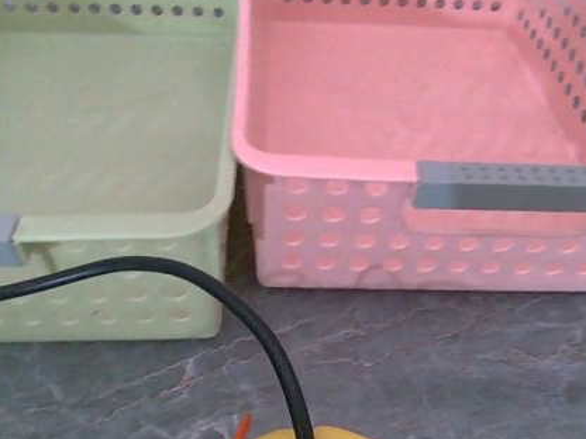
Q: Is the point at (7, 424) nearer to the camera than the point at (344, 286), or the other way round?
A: point at (7, 424)
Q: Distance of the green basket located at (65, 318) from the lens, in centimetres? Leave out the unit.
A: 21.7
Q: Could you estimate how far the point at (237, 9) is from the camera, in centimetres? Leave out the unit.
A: 40.3
